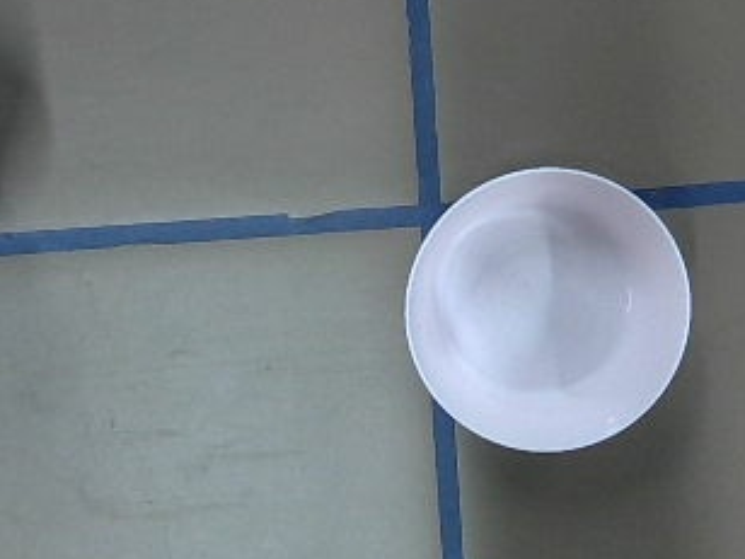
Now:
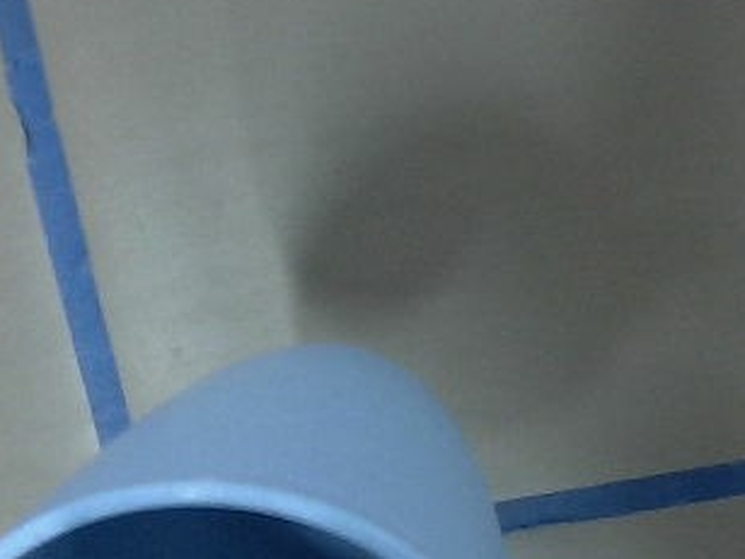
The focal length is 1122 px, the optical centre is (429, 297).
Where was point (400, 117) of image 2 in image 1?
out of view
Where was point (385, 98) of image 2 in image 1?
out of view
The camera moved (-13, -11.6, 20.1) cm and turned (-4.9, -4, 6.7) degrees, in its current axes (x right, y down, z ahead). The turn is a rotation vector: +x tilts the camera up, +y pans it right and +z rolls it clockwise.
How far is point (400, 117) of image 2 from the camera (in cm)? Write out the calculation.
Same point in image 1: out of view, so can't triangulate
Depth ≈ 28.4 cm
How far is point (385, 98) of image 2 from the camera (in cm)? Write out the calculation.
Same point in image 1: out of view, so can't triangulate
Depth ≈ 28.3 cm
